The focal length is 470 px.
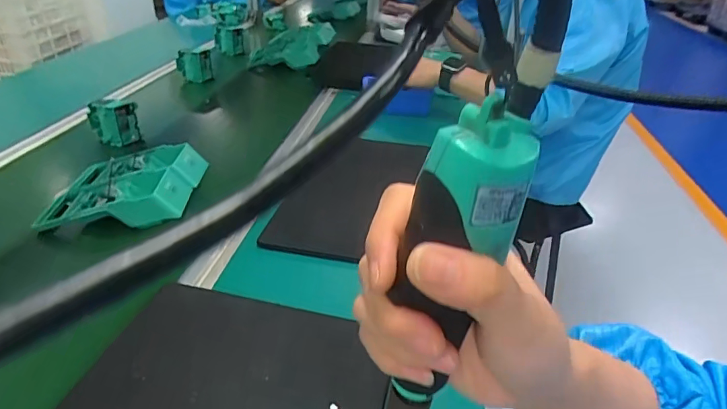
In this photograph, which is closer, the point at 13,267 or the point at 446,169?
the point at 446,169

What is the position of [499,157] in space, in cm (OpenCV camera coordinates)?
(4.7, -1.6, 16.2)

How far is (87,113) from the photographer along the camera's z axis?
31.57 inches

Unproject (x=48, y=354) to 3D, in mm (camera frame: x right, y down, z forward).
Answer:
(-434, 207, 645)

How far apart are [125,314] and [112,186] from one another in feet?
0.616

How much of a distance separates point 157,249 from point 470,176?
0.644 metres

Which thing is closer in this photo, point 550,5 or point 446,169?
point 550,5

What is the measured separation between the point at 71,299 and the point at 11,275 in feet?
0.257

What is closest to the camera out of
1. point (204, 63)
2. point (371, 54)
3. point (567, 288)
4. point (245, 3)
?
point (204, 63)

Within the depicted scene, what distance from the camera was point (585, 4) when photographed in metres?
0.887

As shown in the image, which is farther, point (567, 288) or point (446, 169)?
point (567, 288)

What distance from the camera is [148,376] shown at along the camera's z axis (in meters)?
0.393

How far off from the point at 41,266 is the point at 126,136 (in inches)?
10.88

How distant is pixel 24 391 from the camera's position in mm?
627

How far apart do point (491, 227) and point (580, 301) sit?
2342 millimetres

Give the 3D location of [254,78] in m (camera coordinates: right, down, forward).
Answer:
(-0.286, -0.332, 1.233)

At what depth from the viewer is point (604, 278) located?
7.133ft

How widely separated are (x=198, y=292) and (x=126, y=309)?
0.288 meters

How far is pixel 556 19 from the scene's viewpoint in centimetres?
14.6

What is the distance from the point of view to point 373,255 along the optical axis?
193mm

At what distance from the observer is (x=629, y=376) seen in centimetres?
27.6

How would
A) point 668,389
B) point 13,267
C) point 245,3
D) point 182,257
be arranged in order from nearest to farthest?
1. point 668,389
2. point 13,267
3. point 182,257
4. point 245,3

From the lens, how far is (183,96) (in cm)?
114.4
